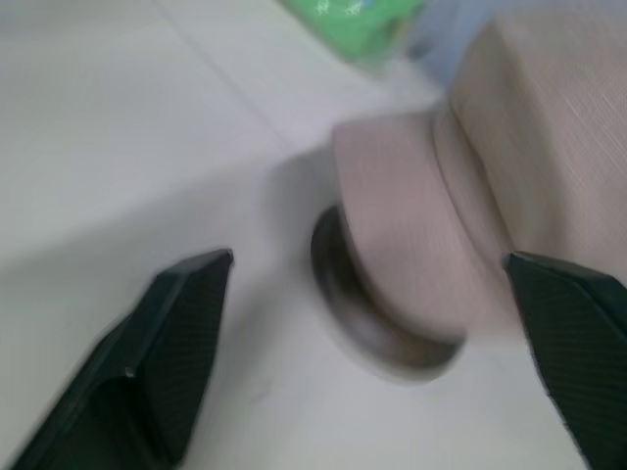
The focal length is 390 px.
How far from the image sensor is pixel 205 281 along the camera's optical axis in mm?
82

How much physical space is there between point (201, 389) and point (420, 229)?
0.424ft

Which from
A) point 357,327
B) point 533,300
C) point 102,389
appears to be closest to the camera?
point 102,389

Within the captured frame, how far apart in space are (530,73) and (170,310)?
0.137 metres

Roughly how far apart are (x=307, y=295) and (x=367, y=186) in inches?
2.94

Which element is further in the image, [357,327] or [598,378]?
[357,327]

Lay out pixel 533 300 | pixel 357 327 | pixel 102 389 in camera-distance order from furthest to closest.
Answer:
1. pixel 357 327
2. pixel 533 300
3. pixel 102 389

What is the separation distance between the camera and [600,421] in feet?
0.223

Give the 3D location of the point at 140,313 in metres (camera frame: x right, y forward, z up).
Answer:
(-0.029, 0.067, -0.014)

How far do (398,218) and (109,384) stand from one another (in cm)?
14.7

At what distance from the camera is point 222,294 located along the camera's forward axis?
0.094m

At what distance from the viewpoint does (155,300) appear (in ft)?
0.227

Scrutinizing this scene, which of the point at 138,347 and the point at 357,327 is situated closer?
the point at 138,347

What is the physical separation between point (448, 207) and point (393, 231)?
0.090 ft

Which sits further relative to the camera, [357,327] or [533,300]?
[357,327]

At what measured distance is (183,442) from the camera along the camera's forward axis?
70 millimetres

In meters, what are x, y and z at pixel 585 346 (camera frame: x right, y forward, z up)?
(0.050, 0.069, -0.020)

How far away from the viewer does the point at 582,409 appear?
0.236 ft

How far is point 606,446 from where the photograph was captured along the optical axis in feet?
0.222

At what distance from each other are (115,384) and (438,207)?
0.155 metres

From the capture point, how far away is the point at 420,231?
0.586 feet

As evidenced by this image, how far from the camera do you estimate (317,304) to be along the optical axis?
22.6 centimetres

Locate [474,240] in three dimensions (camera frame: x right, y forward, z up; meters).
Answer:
(0.073, 0.169, -0.002)
